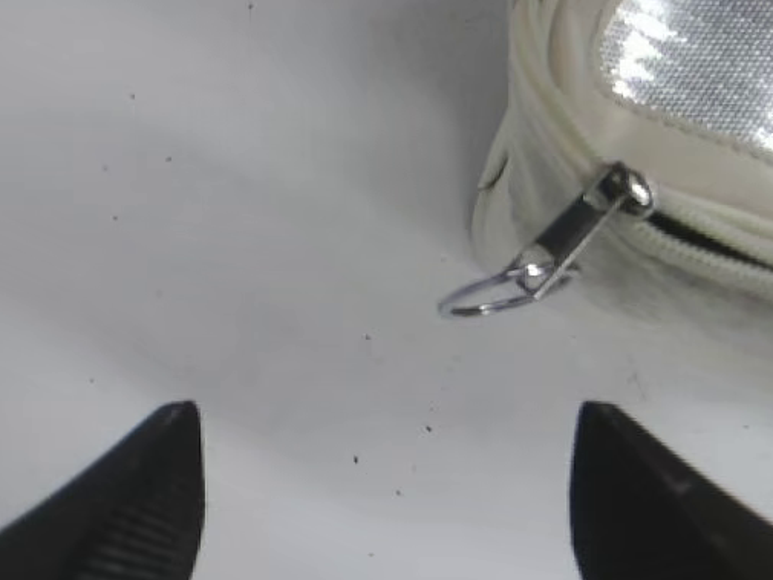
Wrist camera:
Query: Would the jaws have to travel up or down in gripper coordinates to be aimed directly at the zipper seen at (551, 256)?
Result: up
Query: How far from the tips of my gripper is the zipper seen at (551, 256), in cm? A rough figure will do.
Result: approx. 5cm
